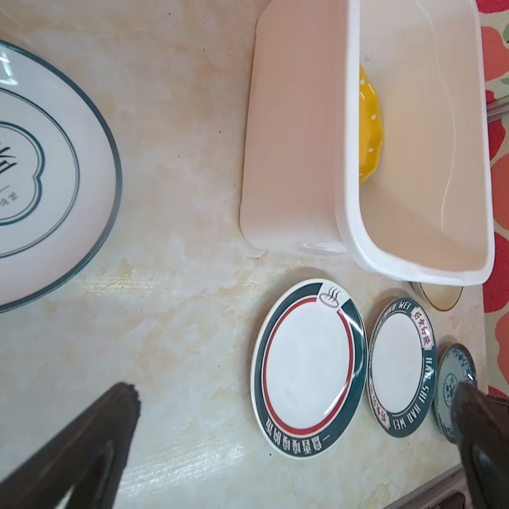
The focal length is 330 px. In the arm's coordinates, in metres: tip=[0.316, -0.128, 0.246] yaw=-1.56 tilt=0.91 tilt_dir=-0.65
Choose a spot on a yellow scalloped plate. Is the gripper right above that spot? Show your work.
Yellow scalloped plate: pixel (369, 109)
Going straight down, the gripper lands at: (115, 325)
Error right in the image ≈ 0.288 m
Error up in the image ≈ 0.256 m
Image right, in the arm's axes = (cos(yaw), sin(yaw)) = (cos(-1.56), sin(-1.56)) = (0.011, -1.000)
Image up, in the arm's axes = (-sin(yaw), cos(yaw)) = (1.000, 0.011)
Move = error right * image right + error up * image up = 0.288 * (0.011, -1.000) + 0.256 * (1.000, 0.011) = (0.259, -0.285) m
Target = tip + move = (0.316, -0.128) + (0.259, -0.285) = (0.575, -0.413) m
Length of the move = sqrt(0.259^2 + (-0.285)^2) = 0.385 m
Lined up (within 0.02 m)? 0.385 >= 0.02, so no
